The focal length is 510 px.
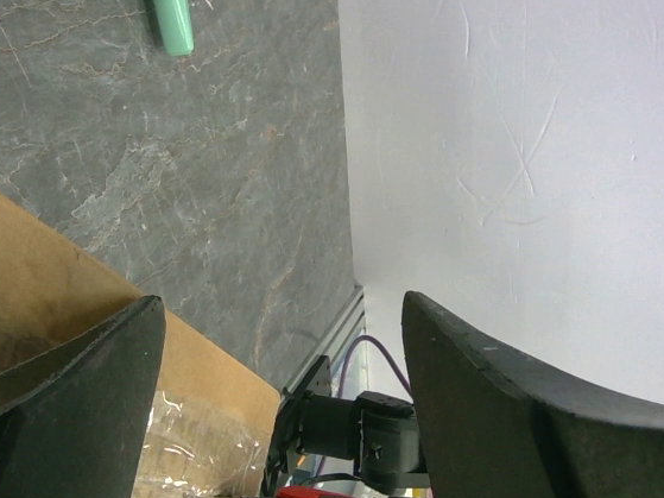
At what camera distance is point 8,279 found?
0.335 ft

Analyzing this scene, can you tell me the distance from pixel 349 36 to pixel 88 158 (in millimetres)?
535

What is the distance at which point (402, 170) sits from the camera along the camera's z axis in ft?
2.497

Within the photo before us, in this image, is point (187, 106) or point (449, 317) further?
point (187, 106)

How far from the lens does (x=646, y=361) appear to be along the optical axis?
29.62 inches

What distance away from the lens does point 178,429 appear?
6.36 inches

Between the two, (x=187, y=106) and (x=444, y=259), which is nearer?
(x=187, y=106)

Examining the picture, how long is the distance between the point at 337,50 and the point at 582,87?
1.023ft

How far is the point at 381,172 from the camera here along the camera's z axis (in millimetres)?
770

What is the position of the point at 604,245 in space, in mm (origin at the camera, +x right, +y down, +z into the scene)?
(360, -5, 718)

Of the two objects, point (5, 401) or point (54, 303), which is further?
point (54, 303)

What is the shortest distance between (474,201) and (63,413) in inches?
28.22

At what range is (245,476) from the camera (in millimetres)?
206

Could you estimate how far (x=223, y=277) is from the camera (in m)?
0.418

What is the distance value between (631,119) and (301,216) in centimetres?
42.9

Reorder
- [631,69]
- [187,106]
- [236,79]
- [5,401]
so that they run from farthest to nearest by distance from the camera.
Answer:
1. [631,69]
2. [236,79]
3. [187,106]
4. [5,401]

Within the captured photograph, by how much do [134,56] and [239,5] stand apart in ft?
0.520

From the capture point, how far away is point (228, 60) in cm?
41.4

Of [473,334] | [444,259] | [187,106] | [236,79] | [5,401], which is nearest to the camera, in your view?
[5,401]

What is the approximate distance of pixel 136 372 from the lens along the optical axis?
4.66 inches

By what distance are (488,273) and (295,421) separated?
0.381 metres

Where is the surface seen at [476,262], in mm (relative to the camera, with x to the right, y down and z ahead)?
(209, 19, 774)

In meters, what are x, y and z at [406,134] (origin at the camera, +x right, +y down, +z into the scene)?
(0.105, -0.163, 0.742)
